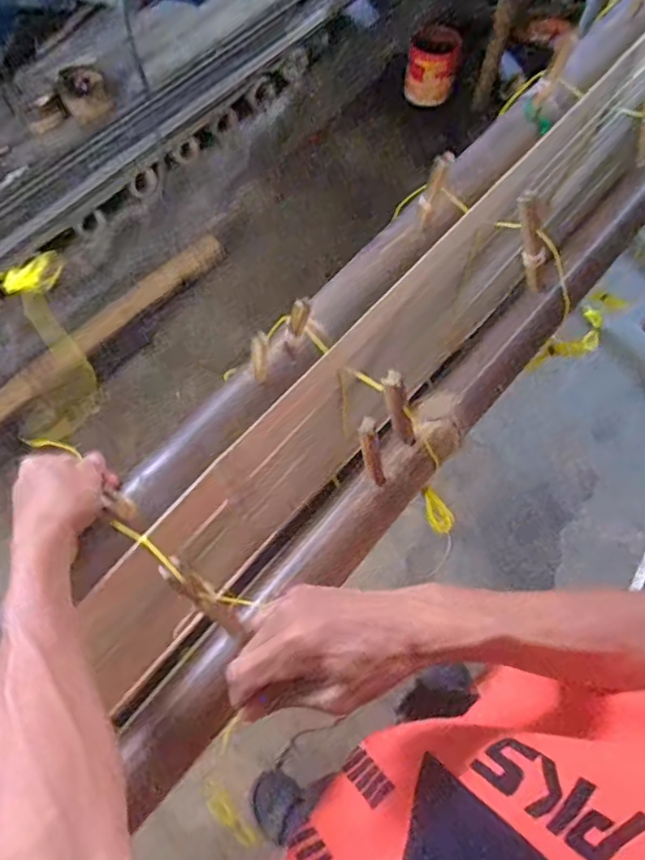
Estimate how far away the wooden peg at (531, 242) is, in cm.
46.7
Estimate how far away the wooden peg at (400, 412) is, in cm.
42.5
